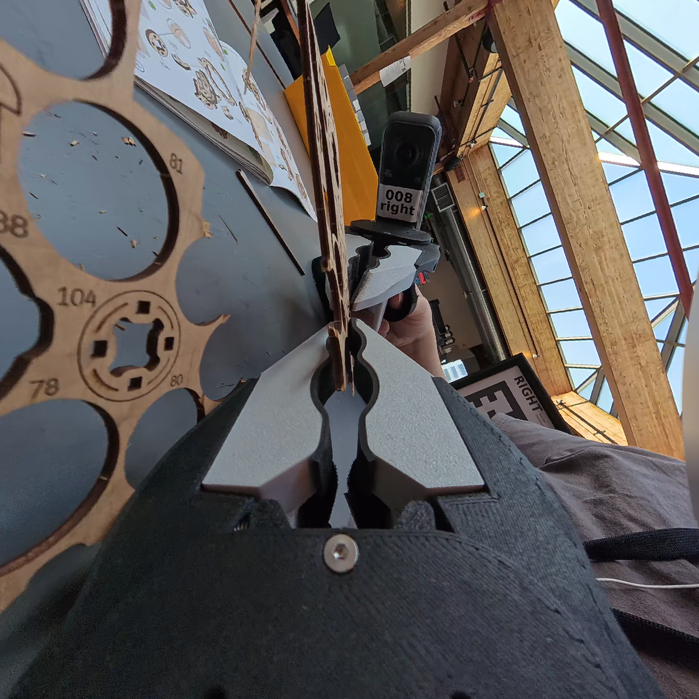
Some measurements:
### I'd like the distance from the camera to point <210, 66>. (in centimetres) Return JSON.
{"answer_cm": 20.5}

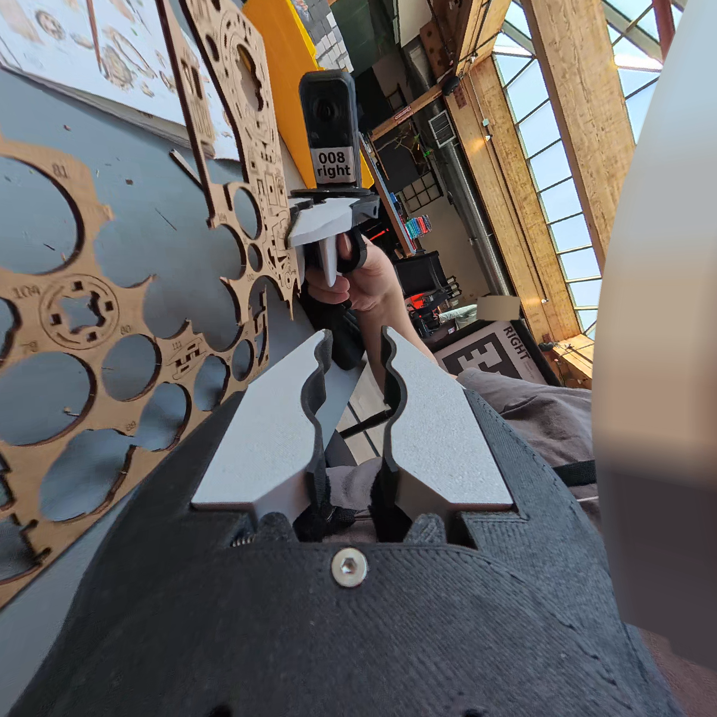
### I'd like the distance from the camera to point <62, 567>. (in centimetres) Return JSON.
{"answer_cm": 9.5}

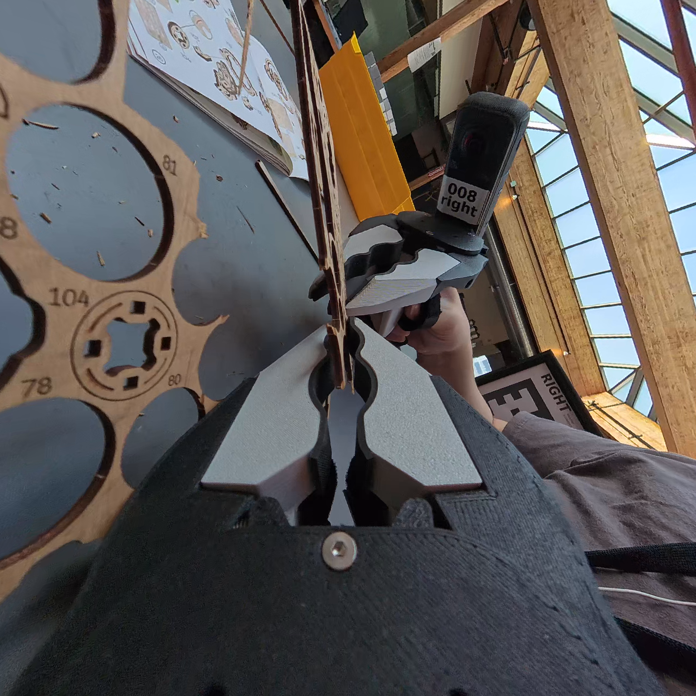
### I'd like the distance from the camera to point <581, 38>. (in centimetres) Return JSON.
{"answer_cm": 325.0}

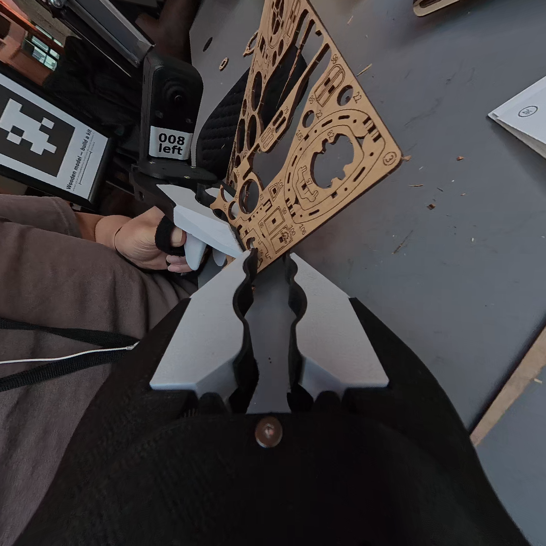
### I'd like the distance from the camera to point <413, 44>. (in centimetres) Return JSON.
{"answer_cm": 17.3}

